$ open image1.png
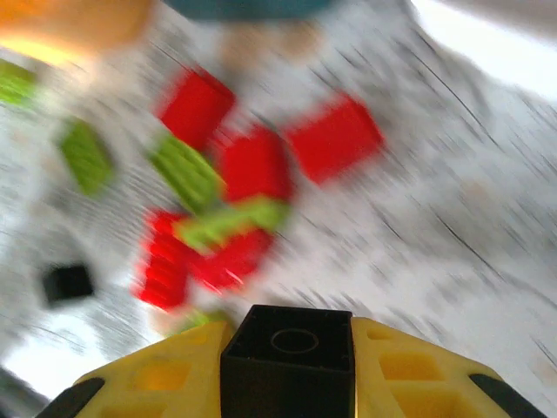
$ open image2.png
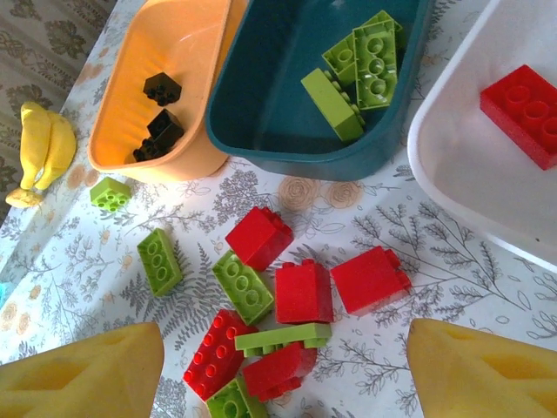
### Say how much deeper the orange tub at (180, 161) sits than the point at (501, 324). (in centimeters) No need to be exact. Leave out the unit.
11

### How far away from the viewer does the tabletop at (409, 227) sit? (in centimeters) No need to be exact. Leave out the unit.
25

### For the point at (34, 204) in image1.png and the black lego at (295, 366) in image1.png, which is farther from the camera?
point at (34, 204) in image1.png

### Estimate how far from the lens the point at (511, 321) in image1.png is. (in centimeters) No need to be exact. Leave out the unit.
16

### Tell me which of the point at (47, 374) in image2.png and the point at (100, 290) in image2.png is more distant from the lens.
point at (100, 290) in image2.png

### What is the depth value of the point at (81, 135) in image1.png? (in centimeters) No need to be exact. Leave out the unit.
27

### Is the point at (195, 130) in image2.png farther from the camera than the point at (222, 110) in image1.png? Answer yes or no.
Yes

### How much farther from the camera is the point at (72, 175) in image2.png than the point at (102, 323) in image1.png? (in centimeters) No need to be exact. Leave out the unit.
22

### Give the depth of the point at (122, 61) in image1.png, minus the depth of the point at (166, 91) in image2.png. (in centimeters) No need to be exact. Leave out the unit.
-13

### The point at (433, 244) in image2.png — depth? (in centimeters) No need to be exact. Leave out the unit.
24

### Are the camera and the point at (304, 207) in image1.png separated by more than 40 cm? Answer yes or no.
No

